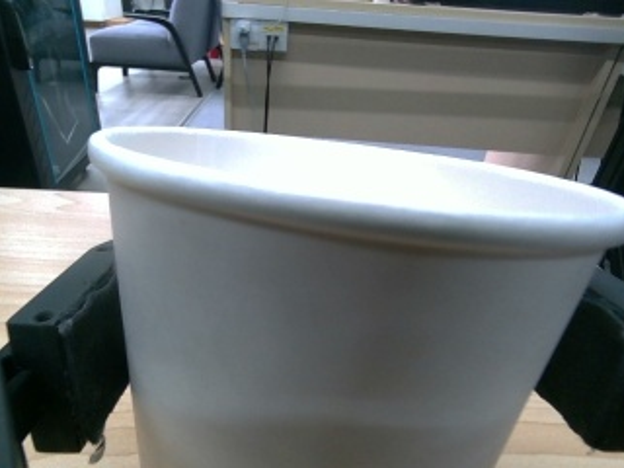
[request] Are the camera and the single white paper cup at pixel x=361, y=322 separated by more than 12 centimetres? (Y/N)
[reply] N
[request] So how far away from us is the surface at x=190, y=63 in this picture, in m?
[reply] The depth is 2.996 metres.
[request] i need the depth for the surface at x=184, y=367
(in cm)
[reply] 6.0 centimetres, roughly.
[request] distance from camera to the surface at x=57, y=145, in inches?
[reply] The depth is 57.8 inches.
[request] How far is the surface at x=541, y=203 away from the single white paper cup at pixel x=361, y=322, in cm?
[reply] It's about 5.9 centimetres.
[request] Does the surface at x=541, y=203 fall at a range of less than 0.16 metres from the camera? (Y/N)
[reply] Y
